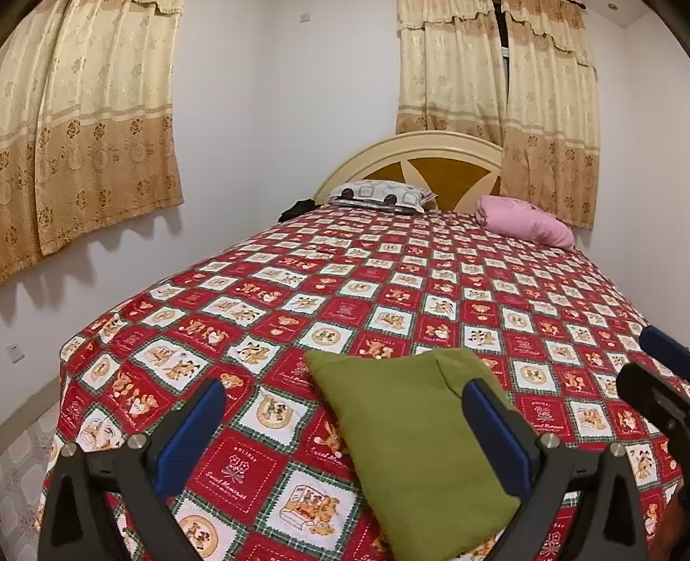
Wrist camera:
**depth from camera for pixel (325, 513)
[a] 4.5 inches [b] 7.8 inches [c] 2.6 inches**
[b]

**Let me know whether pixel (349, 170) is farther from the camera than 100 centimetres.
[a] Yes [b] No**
[a]

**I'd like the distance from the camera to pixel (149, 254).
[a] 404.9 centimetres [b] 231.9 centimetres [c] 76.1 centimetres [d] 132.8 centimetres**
[d]

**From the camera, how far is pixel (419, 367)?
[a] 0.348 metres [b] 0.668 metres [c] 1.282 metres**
[a]

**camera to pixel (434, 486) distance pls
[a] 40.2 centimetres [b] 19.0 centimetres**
[b]

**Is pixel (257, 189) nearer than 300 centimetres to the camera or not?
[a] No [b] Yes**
[b]

